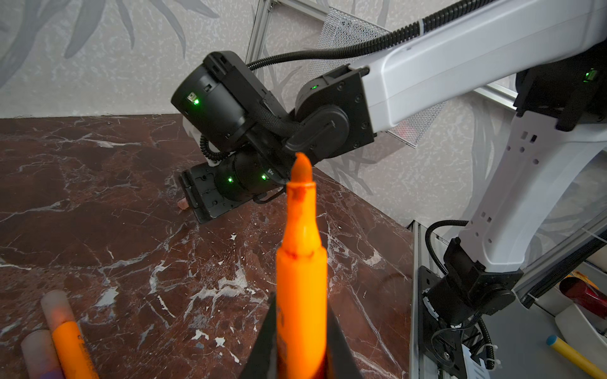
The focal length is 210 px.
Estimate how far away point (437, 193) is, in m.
0.63
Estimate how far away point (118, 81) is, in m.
0.48
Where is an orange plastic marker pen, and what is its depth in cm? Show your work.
Pixel: (302, 253)
Edge pixels: (276, 265), (327, 265)
Size in pixels = 327 - 276 = 51 px
True size ≈ 1.4 cm
Distance from the camera = focal length × true size / size in pixels = 210 × 1.4 / 51 = 5.8 cm
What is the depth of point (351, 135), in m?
0.19
